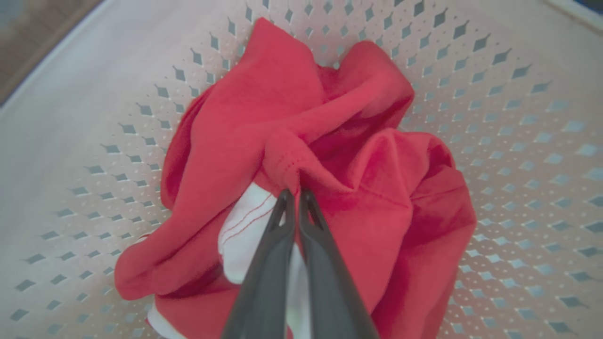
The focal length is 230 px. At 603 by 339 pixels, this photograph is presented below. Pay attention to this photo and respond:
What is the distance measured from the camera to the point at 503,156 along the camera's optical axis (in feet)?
0.43

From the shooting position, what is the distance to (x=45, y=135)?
0.09 meters

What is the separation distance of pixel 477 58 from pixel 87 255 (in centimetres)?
25.0

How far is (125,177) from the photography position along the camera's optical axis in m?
0.14

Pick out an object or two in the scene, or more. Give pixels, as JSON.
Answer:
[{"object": "red clothing", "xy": [330, 118]}, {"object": "white panel", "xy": [245, 231]}]

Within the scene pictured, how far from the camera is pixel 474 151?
145 mm

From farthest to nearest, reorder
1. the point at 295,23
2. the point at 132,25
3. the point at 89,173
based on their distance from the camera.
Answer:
the point at 295,23, the point at 89,173, the point at 132,25

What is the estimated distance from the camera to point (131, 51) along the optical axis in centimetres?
10.5

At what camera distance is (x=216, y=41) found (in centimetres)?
13.5

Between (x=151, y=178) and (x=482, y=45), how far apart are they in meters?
0.21

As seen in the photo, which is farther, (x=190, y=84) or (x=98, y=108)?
(x=190, y=84)

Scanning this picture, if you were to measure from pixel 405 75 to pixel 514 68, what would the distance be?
5.4cm

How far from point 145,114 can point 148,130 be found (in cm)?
1.1

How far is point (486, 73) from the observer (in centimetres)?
11.4

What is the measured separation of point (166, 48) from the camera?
117 millimetres

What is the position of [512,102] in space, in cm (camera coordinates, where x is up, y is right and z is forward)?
(3.1, 10.7, 11.3)

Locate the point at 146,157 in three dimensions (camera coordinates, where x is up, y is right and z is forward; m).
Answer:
(0.004, -0.098, 0.146)
